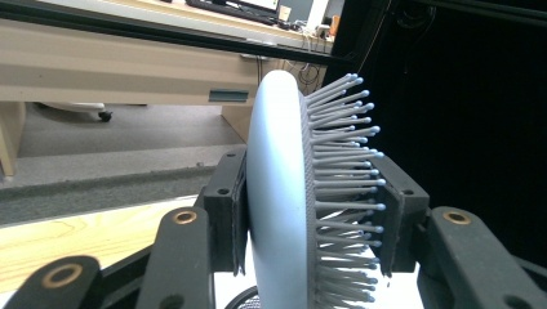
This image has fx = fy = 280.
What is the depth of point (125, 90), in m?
1.184
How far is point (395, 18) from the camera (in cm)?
122.7
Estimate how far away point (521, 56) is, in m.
0.933
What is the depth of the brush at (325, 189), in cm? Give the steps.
True span: about 3.9 cm
Edges: (248, 189), (377, 189)
Apparent span = 377 - 248 = 129 px
Depth = focal length * true span / apparent span = 280 * 3.9 / 129 = 8.5 cm
